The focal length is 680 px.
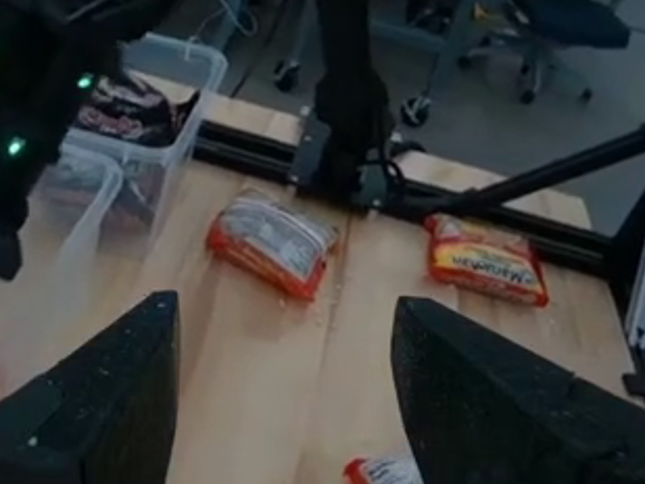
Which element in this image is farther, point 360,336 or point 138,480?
point 360,336

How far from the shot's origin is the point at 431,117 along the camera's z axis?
10.255 feet

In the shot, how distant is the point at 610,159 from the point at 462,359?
0.789 m

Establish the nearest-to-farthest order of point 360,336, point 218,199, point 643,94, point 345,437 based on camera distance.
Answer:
point 345,437
point 360,336
point 218,199
point 643,94

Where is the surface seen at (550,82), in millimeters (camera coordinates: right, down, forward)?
(1212, -867, 3791)

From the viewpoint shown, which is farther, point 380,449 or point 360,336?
point 360,336

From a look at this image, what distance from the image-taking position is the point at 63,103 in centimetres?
40.0

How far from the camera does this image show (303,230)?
0.745 meters

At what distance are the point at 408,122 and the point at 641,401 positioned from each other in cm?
243.8

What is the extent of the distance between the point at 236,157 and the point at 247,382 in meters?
0.357

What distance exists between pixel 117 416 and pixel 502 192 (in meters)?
0.831

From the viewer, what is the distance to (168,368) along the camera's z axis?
9.0 cm

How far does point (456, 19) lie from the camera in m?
3.348

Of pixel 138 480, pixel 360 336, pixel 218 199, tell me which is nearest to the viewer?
pixel 138 480

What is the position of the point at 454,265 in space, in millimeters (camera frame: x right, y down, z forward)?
(145, 26, 794)

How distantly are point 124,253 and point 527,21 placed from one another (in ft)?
10.872

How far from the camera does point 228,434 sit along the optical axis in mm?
572

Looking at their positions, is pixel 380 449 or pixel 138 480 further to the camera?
pixel 380 449

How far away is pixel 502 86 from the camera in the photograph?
359.2 centimetres

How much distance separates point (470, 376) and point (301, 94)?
304.1cm

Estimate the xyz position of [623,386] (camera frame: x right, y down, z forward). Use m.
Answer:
(0.311, 0.151, 0.759)

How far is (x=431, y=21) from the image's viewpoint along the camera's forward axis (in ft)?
11.909

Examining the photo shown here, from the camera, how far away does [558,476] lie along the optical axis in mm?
67
